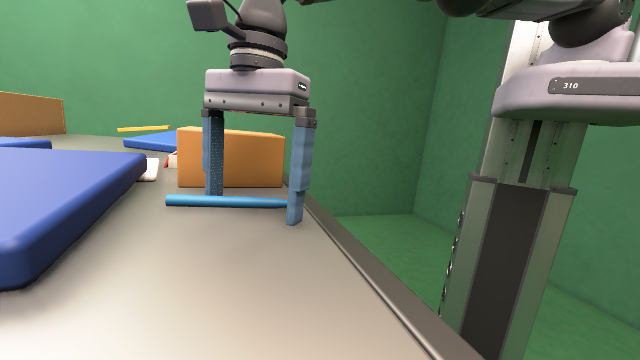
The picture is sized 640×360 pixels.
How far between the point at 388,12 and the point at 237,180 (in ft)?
7.899

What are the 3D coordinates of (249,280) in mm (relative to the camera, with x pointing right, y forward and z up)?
(-54, 187, -78)

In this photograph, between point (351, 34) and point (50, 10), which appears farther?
point (351, 34)

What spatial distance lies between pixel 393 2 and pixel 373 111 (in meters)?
0.949

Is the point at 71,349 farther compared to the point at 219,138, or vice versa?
the point at 219,138

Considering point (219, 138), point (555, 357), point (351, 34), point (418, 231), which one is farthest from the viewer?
point (418, 231)

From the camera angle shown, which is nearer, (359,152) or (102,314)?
(102,314)

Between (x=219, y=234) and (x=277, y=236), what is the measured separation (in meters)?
0.061

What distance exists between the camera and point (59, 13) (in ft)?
4.853

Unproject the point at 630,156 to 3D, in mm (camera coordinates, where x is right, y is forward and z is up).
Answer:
(1629, 1272, 123)

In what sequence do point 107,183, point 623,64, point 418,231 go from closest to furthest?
point 107,183
point 623,64
point 418,231

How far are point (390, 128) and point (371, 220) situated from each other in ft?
3.102

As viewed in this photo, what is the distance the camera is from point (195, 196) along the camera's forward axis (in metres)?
0.326

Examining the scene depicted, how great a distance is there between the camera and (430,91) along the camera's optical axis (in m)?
2.498

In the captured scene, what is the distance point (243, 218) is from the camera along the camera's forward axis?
12.09 inches

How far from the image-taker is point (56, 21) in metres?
1.483

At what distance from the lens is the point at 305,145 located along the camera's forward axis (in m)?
0.274

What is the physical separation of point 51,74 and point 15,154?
73.53 inches

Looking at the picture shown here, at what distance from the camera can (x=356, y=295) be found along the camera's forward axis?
0.597 ft

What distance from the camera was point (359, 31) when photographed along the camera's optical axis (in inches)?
83.30

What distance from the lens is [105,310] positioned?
0.479 ft

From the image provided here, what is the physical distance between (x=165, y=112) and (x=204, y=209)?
5.990ft

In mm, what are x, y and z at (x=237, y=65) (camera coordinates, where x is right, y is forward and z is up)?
(-92, 271, 128)
